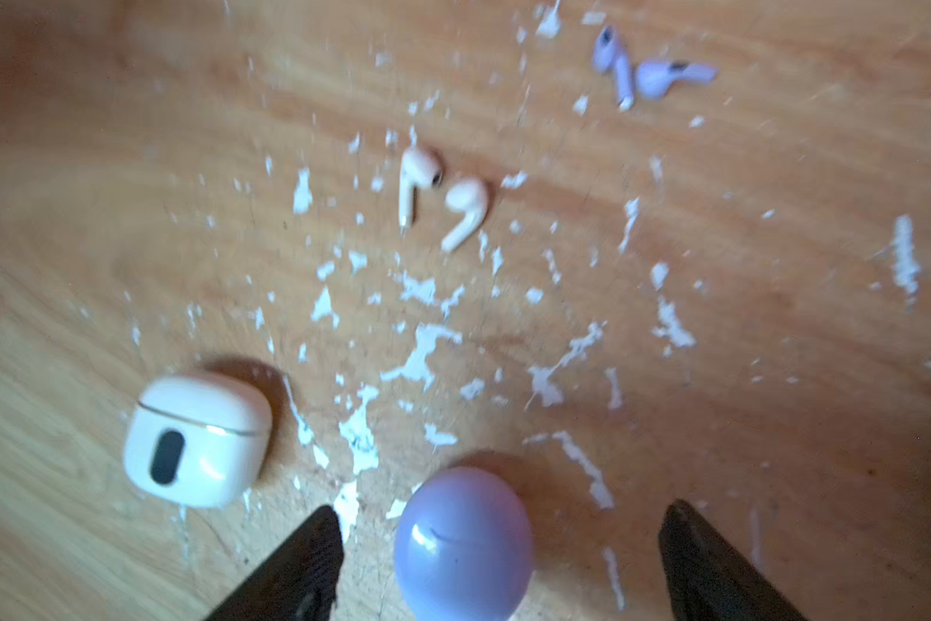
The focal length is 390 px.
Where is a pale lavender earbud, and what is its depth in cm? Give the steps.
Position in the image: (659, 73)
Edges: (636, 79), (712, 79)
Span in the image = 712 - 636 = 76 px
True span: about 3.3 cm
Distance from the camera = focal length * true span / span in the image = 390 * 3.3 / 76 = 16.9 cm
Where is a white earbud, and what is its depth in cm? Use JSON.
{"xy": [468, 196], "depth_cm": 16.5}
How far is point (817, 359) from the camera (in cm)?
14.8
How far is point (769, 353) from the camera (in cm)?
15.1
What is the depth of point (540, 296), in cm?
16.6
